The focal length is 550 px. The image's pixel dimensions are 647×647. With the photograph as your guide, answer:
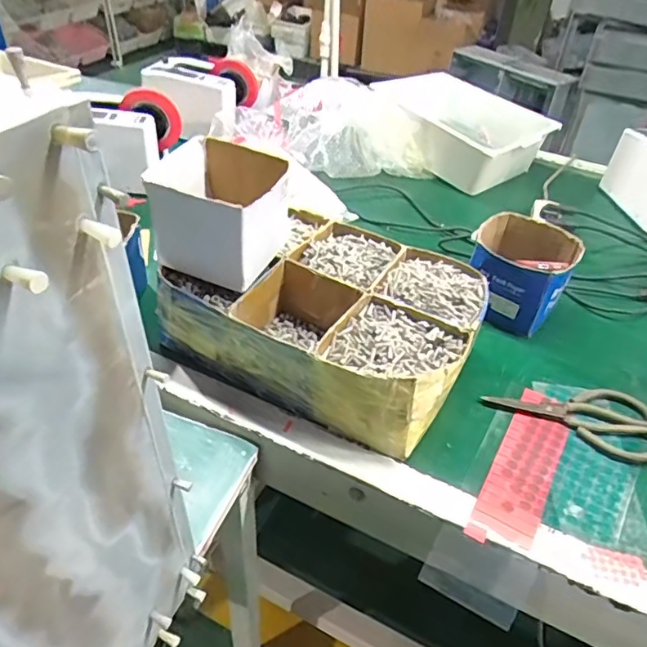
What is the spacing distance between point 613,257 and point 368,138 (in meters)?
0.521

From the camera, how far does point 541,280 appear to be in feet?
2.529

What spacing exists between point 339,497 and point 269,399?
0.145 m

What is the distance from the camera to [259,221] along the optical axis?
24.17 inches

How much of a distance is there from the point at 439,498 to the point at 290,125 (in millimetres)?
934

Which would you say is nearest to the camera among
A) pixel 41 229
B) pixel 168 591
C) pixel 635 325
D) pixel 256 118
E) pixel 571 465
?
pixel 41 229

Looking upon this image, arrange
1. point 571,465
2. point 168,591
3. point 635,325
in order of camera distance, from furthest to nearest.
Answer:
point 635,325, point 571,465, point 168,591

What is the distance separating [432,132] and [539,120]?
30.0 centimetres

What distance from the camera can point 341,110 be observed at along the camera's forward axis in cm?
113.6

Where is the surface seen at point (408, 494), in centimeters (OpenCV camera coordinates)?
(9.3, 18.7, 59.7)

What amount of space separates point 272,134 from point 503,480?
0.818 meters

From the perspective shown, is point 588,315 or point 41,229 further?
point 588,315

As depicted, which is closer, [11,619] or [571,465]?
[11,619]

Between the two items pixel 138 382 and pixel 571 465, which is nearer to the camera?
pixel 138 382

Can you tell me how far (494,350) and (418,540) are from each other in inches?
12.14

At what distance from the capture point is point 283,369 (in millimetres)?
629

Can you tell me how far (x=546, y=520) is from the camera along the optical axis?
586 mm

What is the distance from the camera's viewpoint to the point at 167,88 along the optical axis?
3.858ft

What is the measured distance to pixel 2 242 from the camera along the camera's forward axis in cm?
21.4

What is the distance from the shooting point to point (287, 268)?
731 mm

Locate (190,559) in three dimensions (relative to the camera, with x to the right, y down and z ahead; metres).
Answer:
(-0.120, 0.213, 0.495)

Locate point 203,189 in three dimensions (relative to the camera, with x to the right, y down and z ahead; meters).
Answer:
(-0.153, -0.170, 0.695)

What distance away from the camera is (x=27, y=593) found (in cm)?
29.9
